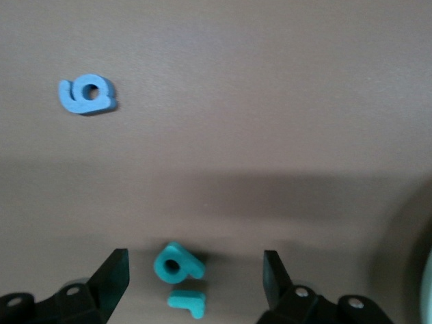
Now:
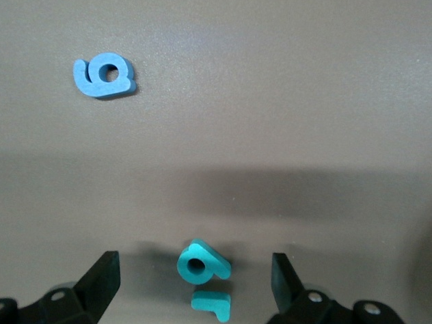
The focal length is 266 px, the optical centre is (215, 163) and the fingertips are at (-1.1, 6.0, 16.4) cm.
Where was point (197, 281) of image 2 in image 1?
[173, 281]
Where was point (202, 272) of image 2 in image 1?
[178, 272]
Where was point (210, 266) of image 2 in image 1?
[184, 267]
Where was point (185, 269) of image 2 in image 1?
[162, 269]
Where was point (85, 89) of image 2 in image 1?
[70, 107]
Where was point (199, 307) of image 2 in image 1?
[176, 305]
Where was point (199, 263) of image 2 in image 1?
[174, 264]
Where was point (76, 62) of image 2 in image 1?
[61, 83]
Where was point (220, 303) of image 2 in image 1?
[194, 301]
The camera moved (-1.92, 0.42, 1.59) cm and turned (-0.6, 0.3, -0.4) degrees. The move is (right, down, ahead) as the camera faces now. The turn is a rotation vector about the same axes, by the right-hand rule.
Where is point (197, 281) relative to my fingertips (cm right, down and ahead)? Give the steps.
Match in image 1: (173, 281)
Lens distortion: small
Corrected for the turn = (173, 281) rotated by (0.6, -0.3, 0.4) degrees = (171, 277)
Shift in x = 171 - 197 = -26 px
Pixels from centre = 171 - 215 = -44 px
Depth = (focal length * move right - pixels from centre * move ahead) / shift = (266 * (-1.92) - (-44) * 1.59) / (-26) = (-510.72 - (-69.96)) / (-26) = -440.76 / (-26) = 17.0 cm
Right of the camera: about -1.1 cm
Down from the camera: about 7.7 cm
Offset = (right, down, depth) - fingertips = (-1.1, 7.7, 17.0) - (-1.1, 6.0, 16.4) = (0.0, 1.7, 0.6) cm
Is that point where the fingertips would close? maybe
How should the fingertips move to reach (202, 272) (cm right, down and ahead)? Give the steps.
Match in image 1: (178, 272)
Lens distortion: small
Corrected for the turn = (178, 272) rotated by (0.6, -0.3, 0.4) degrees = (176, 269)
Shift in x = 176 - 202 = -26 px
Pixels from centre = 176 - 215 = -39 px
Depth = (focal length * move right - pixels from centre * move ahead) / shift = (266 * (-1.92) - (-39) * 1.59) / (-26) = (-510.72 - (-62.01)) / (-26) = -448.71 / (-26) = 17.3 cm
Right of the camera = (x - centre x) * depth / focal length = (202 - 215) * 17.3 / 266 = -0.8 cm
Down from the camera = (y - centre y) * depth / focal length = (272 - 163) * 17.3 / 266 = 7.1 cm
Offset = (right, down, depth) - fingertips = (-0.8, 7.1, 17.3) - (-1.1, 6.0, 16.4) = (0.3, 1.1, 0.9) cm
Is that point where the fingertips would close? maybe
